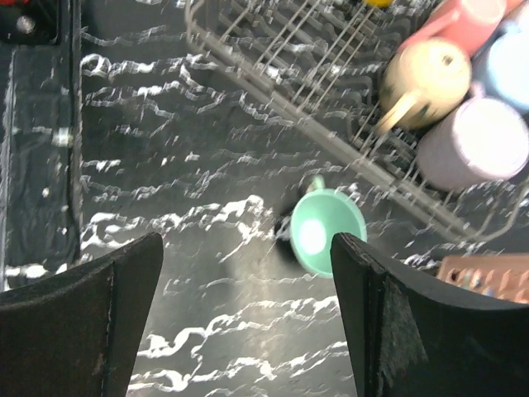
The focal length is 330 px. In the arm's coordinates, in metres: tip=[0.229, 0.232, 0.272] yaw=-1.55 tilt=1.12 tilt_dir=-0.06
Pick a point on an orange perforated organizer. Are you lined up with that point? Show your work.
Orange perforated organizer: pixel (498, 276)
Where the gripper would land if lowered straight down: (220, 263)
Gap right in the picture ≈ 0.292 m
Gap up in the picture ≈ -0.019 m
Picture right, in the arm's axes = (cos(yaw), sin(yaw)) = (cos(-1.55), sin(-1.55)) = (0.021, -1.000)
Picture up, in the arm's axes = (-sin(yaw), cos(yaw)) = (1.000, 0.021)
Move = gap right * picture right + gap up * picture up = 0.292 * (0.021, -1.000) + (-0.019) * (1.000, 0.021) = (-0.013, -0.292) m
New position = tip + move = (0.229, 0.232) + (-0.013, -0.292) = (0.216, -0.060) m
Length of the move = sqrt((-0.013)^2 + (-0.292)^2) = 0.292 m
Lined up (within 0.02 m)? 0.292 >= 0.02, so no
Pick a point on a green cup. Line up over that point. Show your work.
Green cup: pixel (326, 212)
Where the gripper would land if lowered straight down: (220, 263)
Gap right in the picture ≈ 0.123 m
Gap up in the picture ≈ 0.058 m
Picture right, in the arm's axes = (cos(yaw), sin(yaw)) = (cos(-1.55), sin(-1.55)) = (0.021, -1.000)
Picture up, in the arm's axes = (-sin(yaw), cos(yaw)) = (1.000, 0.021)
Move = gap right * picture right + gap up * picture up = 0.123 * (0.021, -1.000) + 0.058 * (1.000, 0.021) = (0.061, -0.122) m
New position = tip + move = (0.229, 0.232) + (0.061, -0.122) = (0.290, 0.110) m
Length of the move = sqrt(0.061^2 + (-0.122)^2) = 0.136 m
Already lined up (within 0.02 m)? 0.136 >= 0.02, so no
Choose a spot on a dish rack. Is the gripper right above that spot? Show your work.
Dish rack: pixel (311, 58)
Where the gripper would land if lowered straight down: (220, 263)
Gap right in the picture ≈ 0.120 m
Gap up in the picture ≈ 0.287 m
Picture right, in the arm's axes = (cos(yaw), sin(yaw)) = (cos(-1.55), sin(-1.55)) = (0.021, -1.000)
Picture up, in the arm's axes = (-sin(yaw), cos(yaw)) = (1.000, 0.021)
Move = gap right * picture right + gap up * picture up = 0.120 * (0.021, -1.000) + 0.287 * (1.000, 0.021) = (0.290, -0.114) m
New position = tip + move = (0.229, 0.232) + (0.290, -0.114) = (0.519, 0.118) m
Length of the move = sqrt(0.290^2 + (-0.114)^2) = 0.312 m
Lined up (within 0.02 m)? 0.312 >= 0.02, so no
